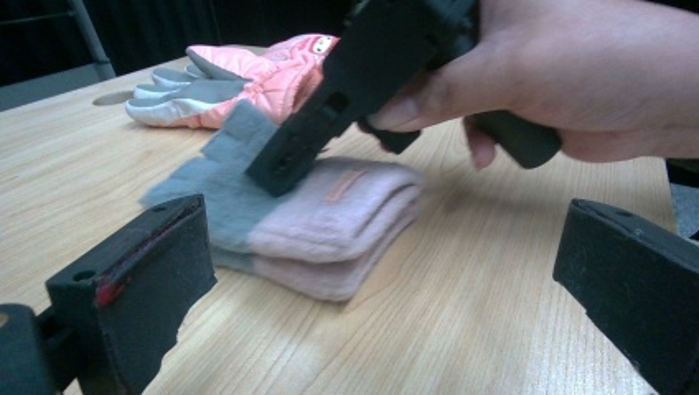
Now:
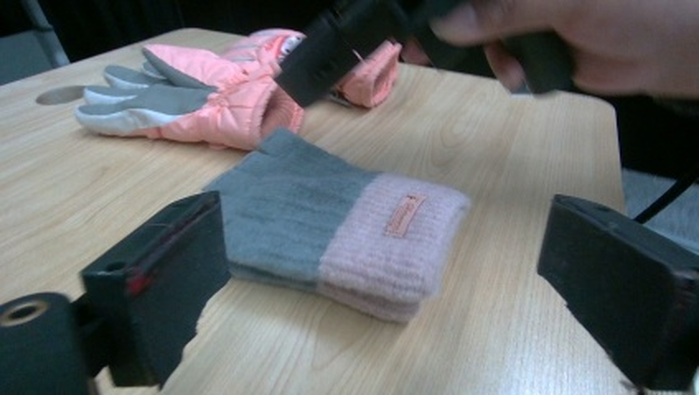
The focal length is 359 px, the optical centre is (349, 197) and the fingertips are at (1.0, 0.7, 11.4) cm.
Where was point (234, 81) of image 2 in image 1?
[269, 74]
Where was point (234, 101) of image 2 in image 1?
[268, 86]
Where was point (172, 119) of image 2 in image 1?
[211, 107]
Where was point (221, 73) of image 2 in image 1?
[257, 67]
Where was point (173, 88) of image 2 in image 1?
[213, 81]
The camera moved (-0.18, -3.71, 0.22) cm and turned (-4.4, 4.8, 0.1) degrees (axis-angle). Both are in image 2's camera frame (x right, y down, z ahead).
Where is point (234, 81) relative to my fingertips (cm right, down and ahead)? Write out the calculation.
Same point in image 1: (269, 74)
Lens distortion: small
Corrected for the turn = (269, 74) rotated by (4.4, -4.8, -0.1) degrees = (233, 39)
Disparity in y = 39 − 81 = -42 px
Pixels from centre = 39 − 197 = -158 px
Depth = (focal length × move down − pixels from centre × move ahead) ÷ disparity = (359 × (-3.71) − (-158) × 0.22) ÷ (-42) = (-1331.89 − (-34.76)) ÷ (-42) = -1297.13 ÷ (-42) = 30.9 cm
Right of the camera = (x − centre x) × depth ÷ focal length = (234 − 349) × 30.9 ÷ 359 = -9.9 cm
Down from the camera = (y − centre y) × depth ÷ focal length = (81 − 197) × 30.9 ÷ 359 = -10.0 cm
From the fingertips = (right, down, depth) − fingertips = (-9.9, -10.0, 30.9) − (1.0, 0.7, 11.4) = (-10.9, -10.7, 19.5) cm
If I closed now, would that point be between the fingertips? no
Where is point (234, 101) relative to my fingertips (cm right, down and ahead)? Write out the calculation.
Same point in image 1: (268, 86)
Lens distortion: small
Corrected for the turn = (268, 86) rotated by (4.4, -4.8, -0.1) degrees = (233, 52)
Disparity in y = 52 − 101 = -49 px
Pixels from centre = 52 − 197 = -145 px
Depth = (focal length × move down − pixels from centre × move ahead) ÷ disparity = (359 × (-3.71) − (-145) × 0.22) ÷ (-49) = (-1331.89 − (-31.9)) ÷ (-49) = -1299.99 ÷ (-49) = 26.5 cm
Right of the camera = (x − centre x) × depth ÷ focal length = (234 − 349) × 26.5 ÷ 359 = -8.5 cm
Down from the camera = (y − centre y) × depth ÷ focal length = (101 − 197) × 26.5 ÷ 359 = -7.1 cm
From the fingertips = (right, down, depth) − fingertips = (-8.5, -7.1, 26.5) − (1.0, 0.7, 11.4) = (-9.5, -7.8, 15.1) cm
If I closed now, would that point be between the fingertips? no
